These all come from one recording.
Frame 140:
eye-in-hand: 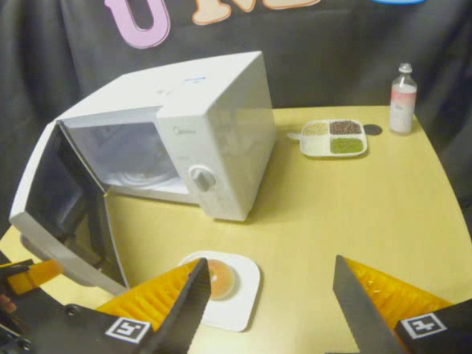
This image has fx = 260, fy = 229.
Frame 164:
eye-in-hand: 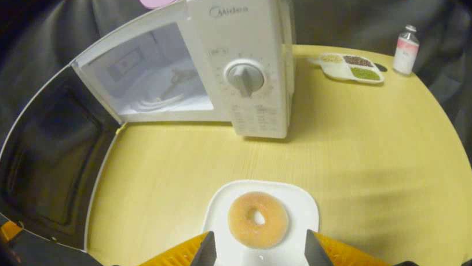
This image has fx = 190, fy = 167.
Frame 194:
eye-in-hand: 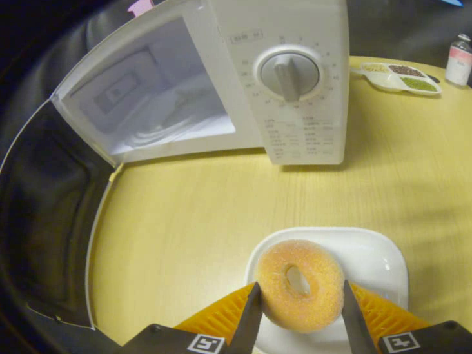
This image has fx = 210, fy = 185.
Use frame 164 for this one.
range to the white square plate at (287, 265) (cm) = 15.4
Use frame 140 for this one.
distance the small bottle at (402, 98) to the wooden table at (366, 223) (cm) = 33.4
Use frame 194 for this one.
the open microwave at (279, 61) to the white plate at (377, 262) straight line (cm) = 19.5
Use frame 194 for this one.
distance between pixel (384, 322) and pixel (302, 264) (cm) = 7.4
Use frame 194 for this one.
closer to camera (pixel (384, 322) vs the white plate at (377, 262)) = pixel (384, 322)
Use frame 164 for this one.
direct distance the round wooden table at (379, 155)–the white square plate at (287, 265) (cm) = 22.0
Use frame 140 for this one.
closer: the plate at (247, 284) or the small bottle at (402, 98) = plate
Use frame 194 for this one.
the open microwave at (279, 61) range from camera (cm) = 11.7
